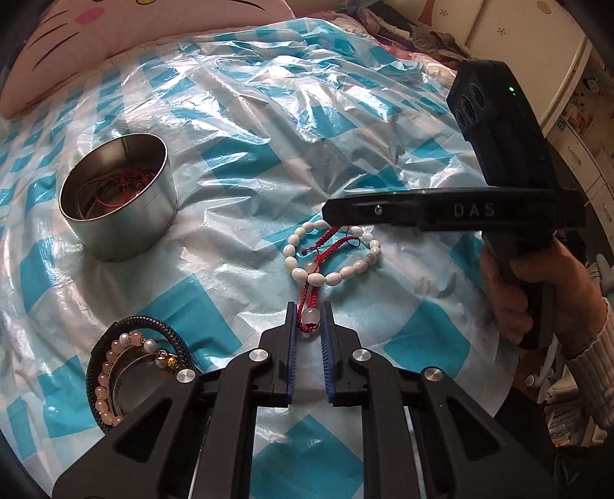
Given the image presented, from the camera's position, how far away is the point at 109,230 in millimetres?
114

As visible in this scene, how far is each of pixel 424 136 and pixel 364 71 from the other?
0.245 m

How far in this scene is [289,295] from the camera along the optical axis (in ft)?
0.460

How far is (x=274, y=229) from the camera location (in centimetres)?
17.2

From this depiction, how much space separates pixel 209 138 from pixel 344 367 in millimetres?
224

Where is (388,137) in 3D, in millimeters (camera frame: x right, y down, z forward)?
(101, -139, 251)

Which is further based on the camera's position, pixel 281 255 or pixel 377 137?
pixel 377 137

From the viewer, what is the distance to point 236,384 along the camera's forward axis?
6.2 cm

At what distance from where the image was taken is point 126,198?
0.505 ft

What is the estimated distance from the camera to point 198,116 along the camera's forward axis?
0.698 ft

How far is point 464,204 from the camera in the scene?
3.43 inches

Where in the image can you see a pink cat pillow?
[115,46]

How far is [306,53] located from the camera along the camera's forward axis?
42.5cm

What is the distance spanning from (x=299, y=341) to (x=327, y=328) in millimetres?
28

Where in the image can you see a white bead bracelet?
[334,265]

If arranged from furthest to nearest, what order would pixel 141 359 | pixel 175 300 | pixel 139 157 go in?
pixel 139 157, pixel 175 300, pixel 141 359

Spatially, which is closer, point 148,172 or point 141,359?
point 141,359

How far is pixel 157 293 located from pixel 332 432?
0.132 m

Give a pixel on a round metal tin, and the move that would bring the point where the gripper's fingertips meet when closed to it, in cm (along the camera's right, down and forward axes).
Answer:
(119,199), offset (-15.9, -7.9, 2.2)

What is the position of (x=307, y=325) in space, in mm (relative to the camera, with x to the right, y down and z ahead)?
(1, 40, 125)
